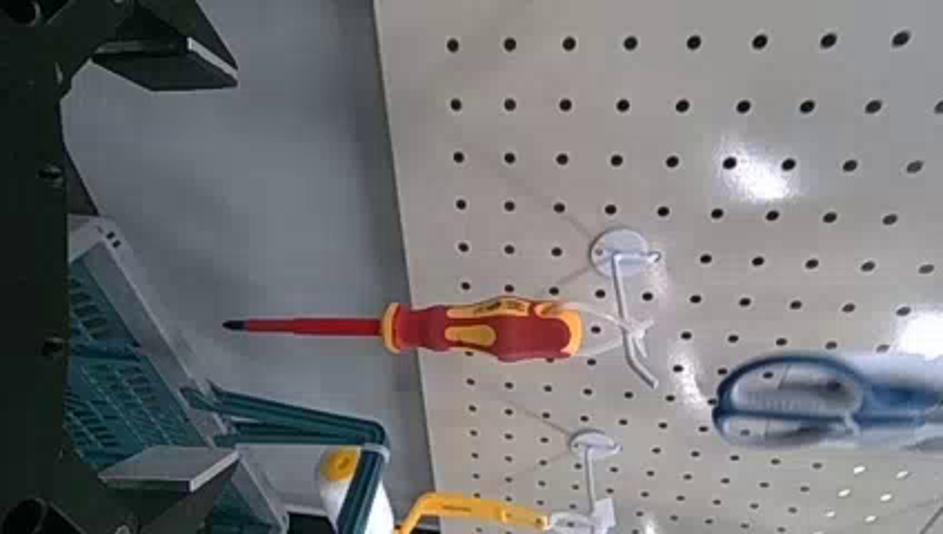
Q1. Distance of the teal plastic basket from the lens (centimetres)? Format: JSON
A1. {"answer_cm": 31.0}

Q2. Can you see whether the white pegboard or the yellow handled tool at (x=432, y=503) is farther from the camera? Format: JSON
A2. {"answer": "yellow handled tool"}

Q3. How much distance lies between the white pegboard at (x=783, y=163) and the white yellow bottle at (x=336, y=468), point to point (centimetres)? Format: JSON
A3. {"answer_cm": 32.2}

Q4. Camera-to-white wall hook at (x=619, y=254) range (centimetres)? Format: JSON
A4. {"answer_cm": 28.3}

